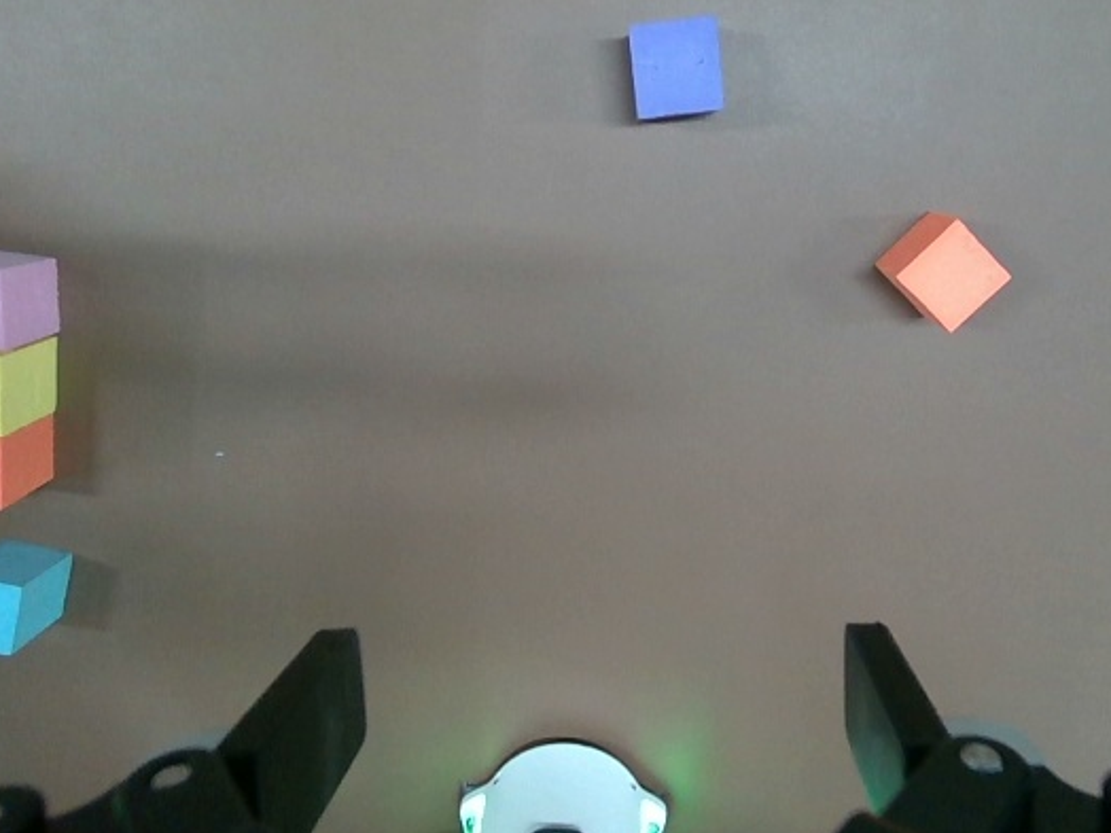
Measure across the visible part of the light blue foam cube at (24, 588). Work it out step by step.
Actual span: about 8.1 cm
Endpoints: (24, 543), (24, 645)
Apparent span = 645 - 543 = 102 px
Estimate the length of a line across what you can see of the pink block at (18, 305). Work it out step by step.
Actual span: about 6.6 cm
Endpoints: (18, 255), (18, 346)
Apparent span = 346 - 255 = 91 px
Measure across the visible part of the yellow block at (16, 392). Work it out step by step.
Actual span: about 6.1 cm
Endpoints: (16, 350), (16, 429)
Apparent span = 429 - 350 = 79 px
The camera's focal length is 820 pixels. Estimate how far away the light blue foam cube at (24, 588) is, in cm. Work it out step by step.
Depth = focal length * actual span / apparent span = 820 * 8.1 / 102 = 65.1 cm
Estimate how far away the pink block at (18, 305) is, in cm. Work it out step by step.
Depth = focal length * actual span / apparent span = 820 * 6.6 / 91 = 59.5 cm
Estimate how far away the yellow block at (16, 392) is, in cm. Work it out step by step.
Depth = focal length * actual span / apparent span = 820 * 6.1 / 79 = 63.3 cm
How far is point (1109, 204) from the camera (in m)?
0.634
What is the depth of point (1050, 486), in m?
0.690
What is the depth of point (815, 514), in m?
0.691
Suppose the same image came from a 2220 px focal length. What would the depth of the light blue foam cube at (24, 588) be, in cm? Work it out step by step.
Depth = focal length * actual span / apparent span = 2220 * 8.1 / 102 = 176.3 cm
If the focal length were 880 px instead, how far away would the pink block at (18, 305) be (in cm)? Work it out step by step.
Depth = focal length * actual span / apparent span = 880 * 6.6 / 91 = 63.8 cm
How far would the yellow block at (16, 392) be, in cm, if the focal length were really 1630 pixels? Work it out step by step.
Depth = focal length * actual span / apparent span = 1630 * 6.1 / 79 = 125.9 cm
